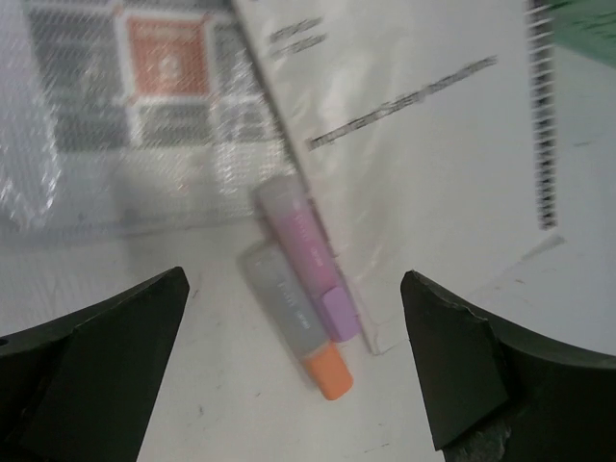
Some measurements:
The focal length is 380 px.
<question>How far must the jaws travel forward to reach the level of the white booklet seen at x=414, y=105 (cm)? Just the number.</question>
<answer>12.0</answer>
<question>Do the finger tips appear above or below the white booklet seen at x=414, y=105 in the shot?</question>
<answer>below</answer>
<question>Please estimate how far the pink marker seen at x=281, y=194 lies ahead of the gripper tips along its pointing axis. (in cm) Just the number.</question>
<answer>7.2</answer>
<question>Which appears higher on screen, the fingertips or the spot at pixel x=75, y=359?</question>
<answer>the fingertips</answer>
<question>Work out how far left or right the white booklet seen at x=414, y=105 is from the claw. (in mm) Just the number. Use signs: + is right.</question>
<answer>69</answer>
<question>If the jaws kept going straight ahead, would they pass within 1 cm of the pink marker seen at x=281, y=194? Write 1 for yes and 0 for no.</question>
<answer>0</answer>
